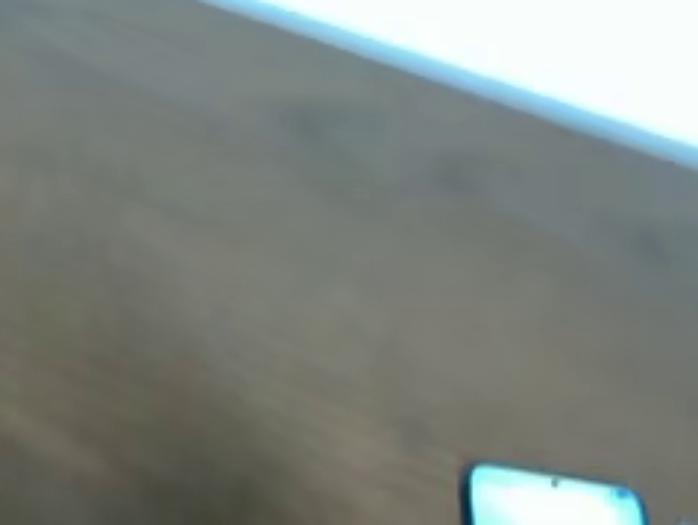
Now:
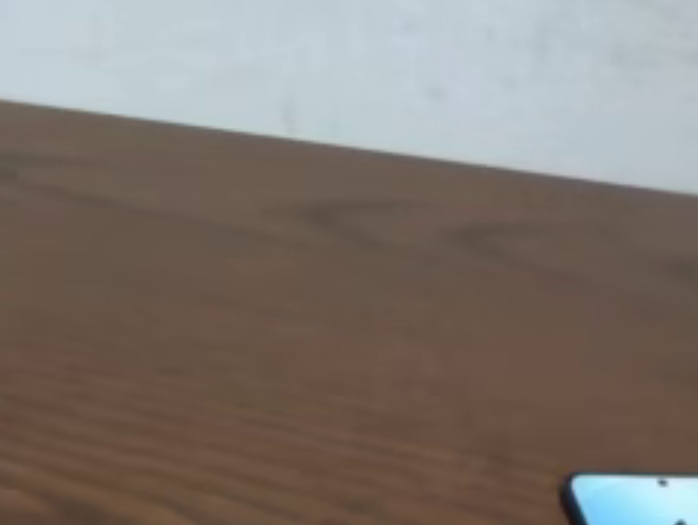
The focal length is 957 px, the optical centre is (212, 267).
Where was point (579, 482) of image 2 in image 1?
[479, 473]
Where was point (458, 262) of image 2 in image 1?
[428, 202]
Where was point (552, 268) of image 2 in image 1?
[518, 223]
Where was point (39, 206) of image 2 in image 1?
[21, 71]
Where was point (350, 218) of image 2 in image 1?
[333, 131]
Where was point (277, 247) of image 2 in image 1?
[253, 158]
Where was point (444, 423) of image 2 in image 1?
[371, 389]
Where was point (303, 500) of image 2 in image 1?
[223, 456]
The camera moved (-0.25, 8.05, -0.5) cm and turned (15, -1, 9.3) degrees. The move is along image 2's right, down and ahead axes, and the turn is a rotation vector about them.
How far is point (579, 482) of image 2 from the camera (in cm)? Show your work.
Match in image 1: (479, 473)
Lens distortion: small
Corrected for the turn = (479, 473) rotated by (-15, 1, -9.3) degrees = (577, 704)
Disparity in y = 704 - 482 = 222 px
Pixels from centre = 704 - 267 = 437 px
Depth = (focal length · move down - pixels from centre · move ahead) / disparity = (957 · 8.05 - 437 · (-0.5)) / 222 = (7703.85 - (-218.5)) / 222 = 7922.35 / 222 = 35.7 cm
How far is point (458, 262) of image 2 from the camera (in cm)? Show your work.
Match in image 1: (428, 202)
Lens distortion: small
Corrected for the turn = (428, 202) rotated by (-15, 1, -9.3) degrees = (455, 418)
Disparity in y = 418 - 262 = 156 px
Pixels from centre = 418 - 267 = 151 px
Depth = (focal length · move down - pixels from centre · move ahead) / disparity = (957 · 8.05 - 151 · (-0.5)) / 156 = (7703.85 - (-75.5)) / 156 = 7779.35 / 156 = 49.9 cm
